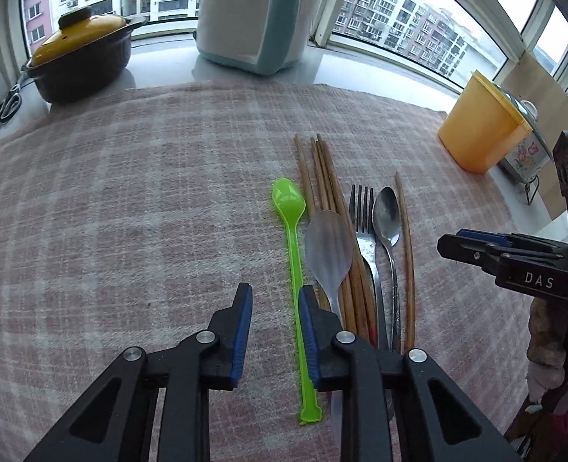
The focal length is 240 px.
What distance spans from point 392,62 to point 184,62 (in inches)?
20.98

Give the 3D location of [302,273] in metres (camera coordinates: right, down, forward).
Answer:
(0.012, 0.028, 0.158)

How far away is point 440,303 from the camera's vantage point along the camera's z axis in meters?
0.174

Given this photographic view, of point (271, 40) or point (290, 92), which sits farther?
point (290, 92)

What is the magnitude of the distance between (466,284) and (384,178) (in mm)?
141

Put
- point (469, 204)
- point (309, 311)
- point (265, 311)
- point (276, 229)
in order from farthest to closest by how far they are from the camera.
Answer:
1. point (469, 204)
2. point (276, 229)
3. point (265, 311)
4. point (309, 311)

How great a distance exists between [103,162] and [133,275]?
0.356 feet

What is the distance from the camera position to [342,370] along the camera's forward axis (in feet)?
0.217

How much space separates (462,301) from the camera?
0.181 m

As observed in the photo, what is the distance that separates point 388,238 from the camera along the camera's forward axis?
18.4 centimetres

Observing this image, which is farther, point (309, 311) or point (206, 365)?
point (309, 311)

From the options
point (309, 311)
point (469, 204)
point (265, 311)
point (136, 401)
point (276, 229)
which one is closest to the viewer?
point (136, 401)

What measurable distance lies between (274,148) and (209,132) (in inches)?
2.42

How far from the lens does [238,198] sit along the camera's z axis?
17.2 cm

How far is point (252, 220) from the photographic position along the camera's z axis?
0.167 m

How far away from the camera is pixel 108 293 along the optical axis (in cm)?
11.8

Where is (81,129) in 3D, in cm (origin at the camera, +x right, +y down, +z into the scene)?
(-20.8, -10.6, 16.7)

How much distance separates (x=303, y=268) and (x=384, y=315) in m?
0.069

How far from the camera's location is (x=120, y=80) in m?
0.219

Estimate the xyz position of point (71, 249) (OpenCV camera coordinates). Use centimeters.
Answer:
(-14.9, 1.3, 12.1)

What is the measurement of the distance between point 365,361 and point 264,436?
9.5cm

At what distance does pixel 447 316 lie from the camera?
169mm
